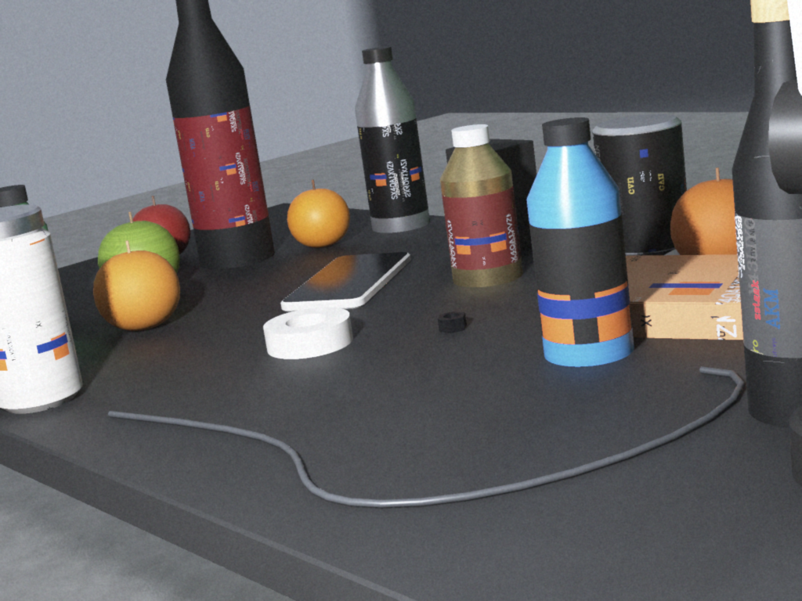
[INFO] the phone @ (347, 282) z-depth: 1084 millimeters
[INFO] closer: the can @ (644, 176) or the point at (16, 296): The point at (16, 296)
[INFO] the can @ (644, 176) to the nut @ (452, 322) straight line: 230 millimeters
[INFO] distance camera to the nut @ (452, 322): 925 millimeters
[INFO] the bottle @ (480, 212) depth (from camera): 1022 millimeters
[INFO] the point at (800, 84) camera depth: 554 millimeters
